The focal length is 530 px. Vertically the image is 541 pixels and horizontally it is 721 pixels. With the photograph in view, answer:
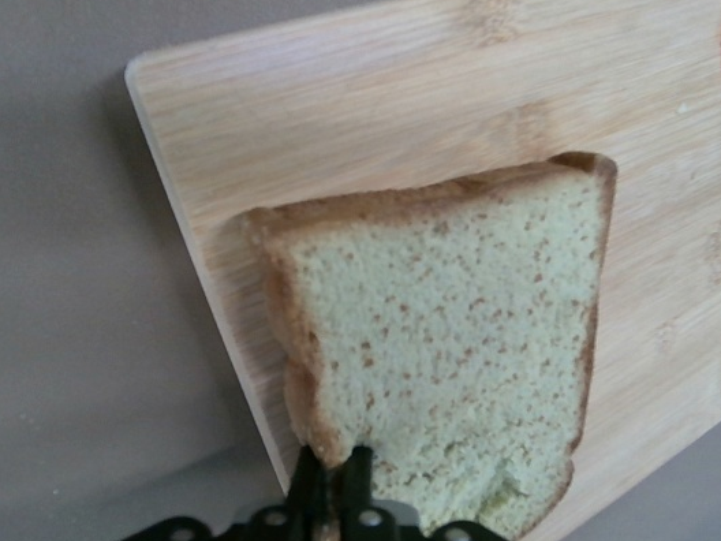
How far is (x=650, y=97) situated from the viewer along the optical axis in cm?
18.6

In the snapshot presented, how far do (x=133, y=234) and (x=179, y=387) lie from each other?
0.154 feet

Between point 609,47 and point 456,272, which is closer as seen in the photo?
point 456,272

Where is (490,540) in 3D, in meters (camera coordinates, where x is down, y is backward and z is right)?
(0.055, -0.106, 0.027)

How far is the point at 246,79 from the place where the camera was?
12.7 centimetres

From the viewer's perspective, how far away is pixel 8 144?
0.121 meters

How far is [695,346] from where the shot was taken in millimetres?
248

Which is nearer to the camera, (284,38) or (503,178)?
(284,38)

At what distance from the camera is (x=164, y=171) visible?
0.125m

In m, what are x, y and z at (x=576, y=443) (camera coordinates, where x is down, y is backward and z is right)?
(0.065, -0.193, 0.081)

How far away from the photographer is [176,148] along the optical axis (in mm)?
124

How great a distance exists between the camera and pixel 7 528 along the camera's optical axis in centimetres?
14.4

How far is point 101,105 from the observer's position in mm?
127

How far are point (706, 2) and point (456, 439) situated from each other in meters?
0.175

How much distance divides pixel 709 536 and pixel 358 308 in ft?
1.202

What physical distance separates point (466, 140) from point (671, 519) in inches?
11.67

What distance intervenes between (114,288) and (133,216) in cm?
2.0

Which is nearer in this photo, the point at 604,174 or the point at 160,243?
the point at 160,243

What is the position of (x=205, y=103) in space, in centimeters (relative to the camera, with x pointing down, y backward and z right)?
(-3.9, -12.4, -3.6)

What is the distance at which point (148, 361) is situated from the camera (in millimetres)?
148

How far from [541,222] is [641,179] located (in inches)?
2.70
